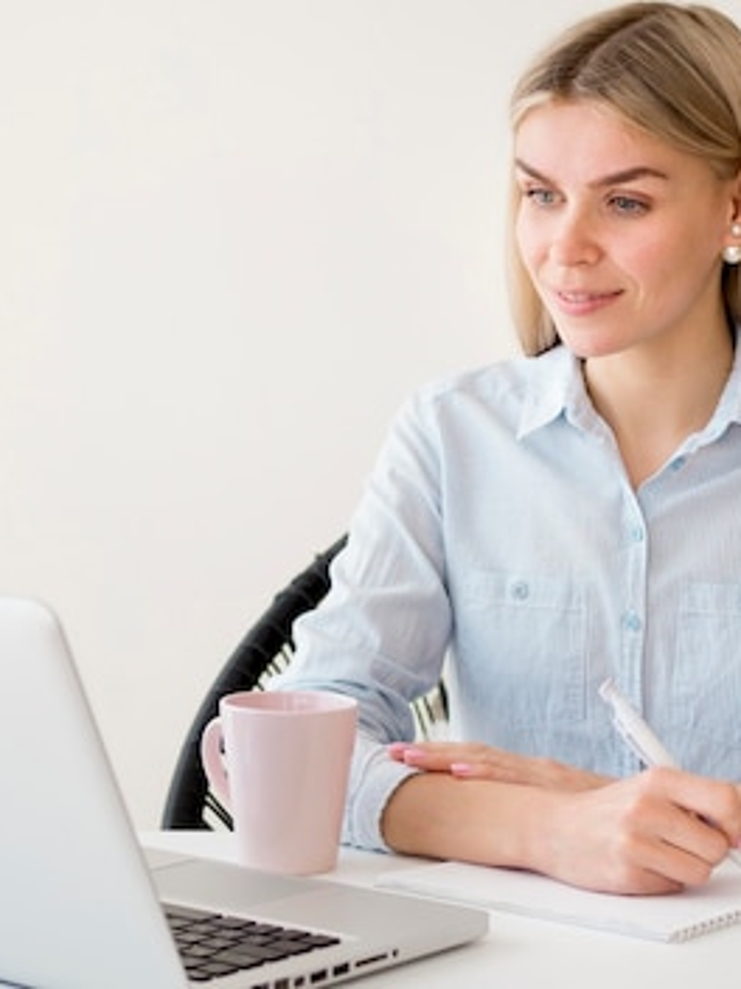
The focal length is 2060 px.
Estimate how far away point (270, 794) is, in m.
1.295
